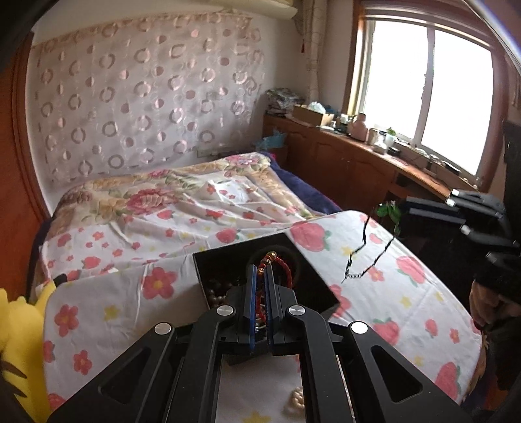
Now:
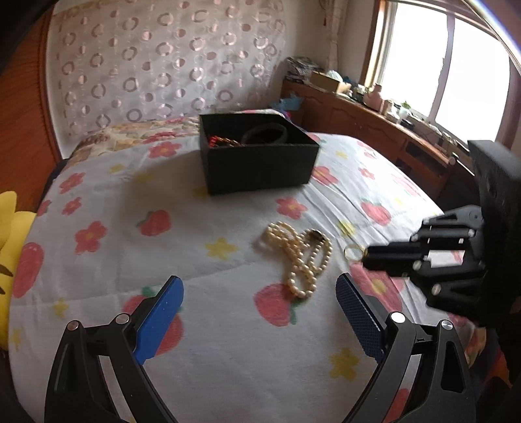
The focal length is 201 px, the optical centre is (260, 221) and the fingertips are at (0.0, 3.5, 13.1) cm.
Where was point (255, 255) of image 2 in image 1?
[286, 420]
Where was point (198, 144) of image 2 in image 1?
[195, 273]
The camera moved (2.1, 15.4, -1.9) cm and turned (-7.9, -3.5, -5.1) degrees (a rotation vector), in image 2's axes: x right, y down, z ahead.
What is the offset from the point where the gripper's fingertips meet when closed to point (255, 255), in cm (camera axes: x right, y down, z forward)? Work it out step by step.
Match in image 1: (286, 420)
Lens distortion: too large to triangulate
Depth ≈ 16.7 cm
Right of the camera = (x - centre x) · depth / focal length = (255 - 260) · 16.7 / 201 = -0.4 cm
Down from the camera = (y - centre y) · depth / focal length = (255 - 221) · 16.7 / 201 = 2.8 cm
Offset = (right, down, depth) - fingertips = (-0.4, 2.8, 16.7) - (0.0, 3.5, 13.1) = (-0.4, -0.7, 3.6) cm
Is that point where the fingertips would close? no
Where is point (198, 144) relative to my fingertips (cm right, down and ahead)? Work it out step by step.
Match in image 1: (195, 273)
Lens distortion: too large to triangulate
Depth ≈ 30.1 cm
Right of the camera ≈ -10.2 cm
Down from the camera ≈ -12.6 cm
Offset = (right, down, depth) - fingertips = (-10.2, -12.6, 30.1) - (0.0, 3.5, 13.1) = (-10.2, -16.1, 17.0) cm
Is that point where the fingertips would close? no
